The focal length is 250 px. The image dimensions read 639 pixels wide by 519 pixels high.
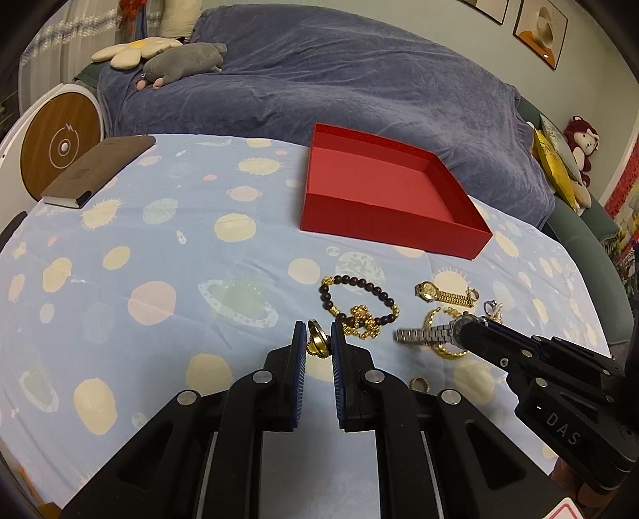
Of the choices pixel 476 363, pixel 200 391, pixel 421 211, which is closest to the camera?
pixel 200 391

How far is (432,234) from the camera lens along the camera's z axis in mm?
266

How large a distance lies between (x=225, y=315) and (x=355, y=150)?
1.230ft

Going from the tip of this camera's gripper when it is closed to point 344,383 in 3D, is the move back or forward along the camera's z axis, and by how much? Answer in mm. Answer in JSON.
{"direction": "back", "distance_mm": 54}

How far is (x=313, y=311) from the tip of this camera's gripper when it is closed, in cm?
7.5

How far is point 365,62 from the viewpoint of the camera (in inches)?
33.99

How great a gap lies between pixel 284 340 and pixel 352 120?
78.9 centimetres

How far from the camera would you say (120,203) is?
23.8cm

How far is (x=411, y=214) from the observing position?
0.803ft

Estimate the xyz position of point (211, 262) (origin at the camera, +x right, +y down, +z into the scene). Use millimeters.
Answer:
(-101, -5, 214)

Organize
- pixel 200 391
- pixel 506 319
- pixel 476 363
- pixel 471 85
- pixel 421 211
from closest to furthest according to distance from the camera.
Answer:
pixel 200 391, pixel 476 363, pixel 506 319, pixel 421 211, pixel 471 85

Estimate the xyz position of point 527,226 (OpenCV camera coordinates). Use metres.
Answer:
(0.518, -0.105, 0.453)

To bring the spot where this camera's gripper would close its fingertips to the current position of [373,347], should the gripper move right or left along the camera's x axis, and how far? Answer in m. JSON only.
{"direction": "right", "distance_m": 0.044}

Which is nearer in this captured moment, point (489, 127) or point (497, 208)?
point (497, 208)

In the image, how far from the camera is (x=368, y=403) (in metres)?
0.069

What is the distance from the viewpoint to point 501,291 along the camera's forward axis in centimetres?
27.7

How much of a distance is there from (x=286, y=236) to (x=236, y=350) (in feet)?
0.425

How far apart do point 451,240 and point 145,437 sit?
0.320m

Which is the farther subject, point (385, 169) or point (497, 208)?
point (497, 208)

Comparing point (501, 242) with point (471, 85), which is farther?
point (471, 85)

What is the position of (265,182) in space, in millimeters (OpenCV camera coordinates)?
(-74, -116, 313)

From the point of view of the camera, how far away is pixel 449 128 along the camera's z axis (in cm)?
85.9

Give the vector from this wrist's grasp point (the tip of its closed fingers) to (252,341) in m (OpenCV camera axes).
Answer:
(-0.052, 0.020, 0.046)

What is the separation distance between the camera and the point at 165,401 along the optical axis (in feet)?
0.426

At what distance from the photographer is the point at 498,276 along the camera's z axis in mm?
294

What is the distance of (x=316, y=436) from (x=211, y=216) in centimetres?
23.6

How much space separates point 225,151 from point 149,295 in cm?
27.7
